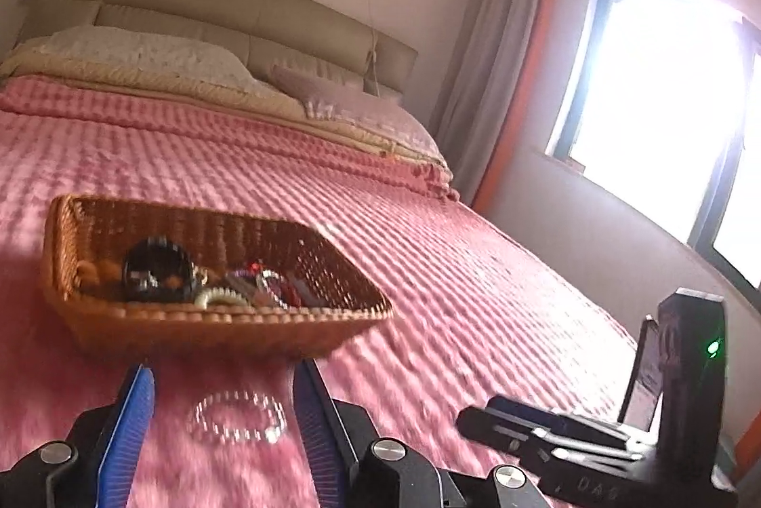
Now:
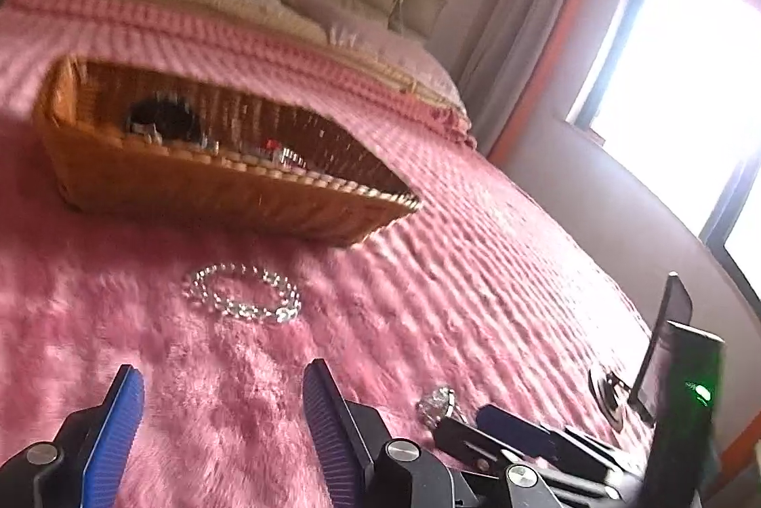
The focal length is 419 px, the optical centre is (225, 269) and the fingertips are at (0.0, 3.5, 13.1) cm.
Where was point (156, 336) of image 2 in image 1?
[168, 468]
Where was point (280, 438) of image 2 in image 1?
out of view
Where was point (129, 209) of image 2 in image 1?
[134, 352]
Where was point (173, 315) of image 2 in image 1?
[180, 448]
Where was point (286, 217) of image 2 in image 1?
[270, 345]
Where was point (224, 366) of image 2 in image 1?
[225, 487]
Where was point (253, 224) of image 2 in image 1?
[242, 351]
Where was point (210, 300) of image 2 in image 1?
[210, 430]
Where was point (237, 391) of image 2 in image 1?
[236, 506]
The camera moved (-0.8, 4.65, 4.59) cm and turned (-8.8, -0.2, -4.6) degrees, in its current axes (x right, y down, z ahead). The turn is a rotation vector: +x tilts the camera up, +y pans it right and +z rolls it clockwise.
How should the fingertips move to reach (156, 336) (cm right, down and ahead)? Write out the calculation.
Match in image 1: (168, 468)
Lens distortion: too large to triangulate
Estimated depth ≈ 19.6 cm
Right of the camera = (x - centre x) · depth / focal length = (156 - 225) · 19.6 / 419 = -3.2 cm
Down from the camera = (y - centre y) · depth / focal length = (336 - 269) · 19.6 / 419 = 3.1 cm
Offset = (right, down, depth) - fingertips = (-3.2, 3.1, 19.6) - (0.0, 3.5, 13.1) = (-3.2, -0.4, 6.5) cm
If I closed now, would that point be between the fingertips? no
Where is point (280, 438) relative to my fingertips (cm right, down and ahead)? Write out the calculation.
Match in image 1: out of view, so can't triangulate
Estimated depth ≈ 17.3 cm
Right of the camera ≈ 2.4 cm
Down from the camera ≈ 7.4 cm
Offset = (right, down, depth) - fingertips = (2.4, 7.4, 17.3) - (0.0, 3.5, 13.1) = (2.4, 3.9, 4.2) cm
If I closed now, would that point be between the fingertips? no
